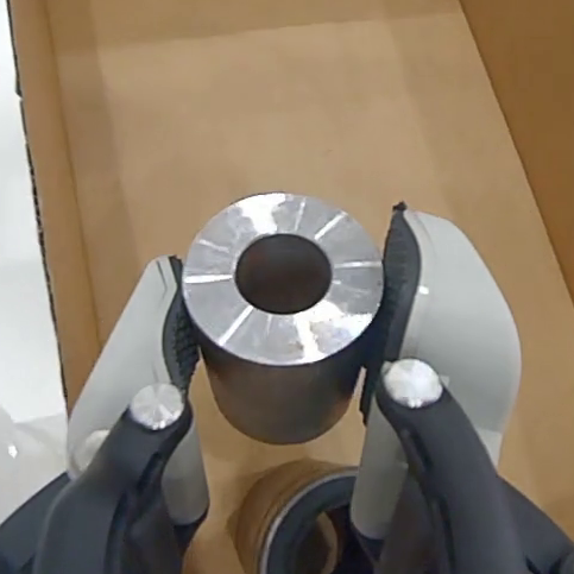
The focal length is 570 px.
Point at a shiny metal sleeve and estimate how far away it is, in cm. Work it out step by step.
Position in the image: (273, 245)
Opposite edges: (182, 288), (365, 341)
Size in the image = √((365 - 182)² + (341 - 288)²) = 191 px
Physical size ≈ 3.6 cm
Depth = focal length · physical size / size in the image = 570 · 3.6 / 191 = 10.7 cm
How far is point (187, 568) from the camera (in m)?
0.196
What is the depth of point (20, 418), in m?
0.205
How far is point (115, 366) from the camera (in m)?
0.099
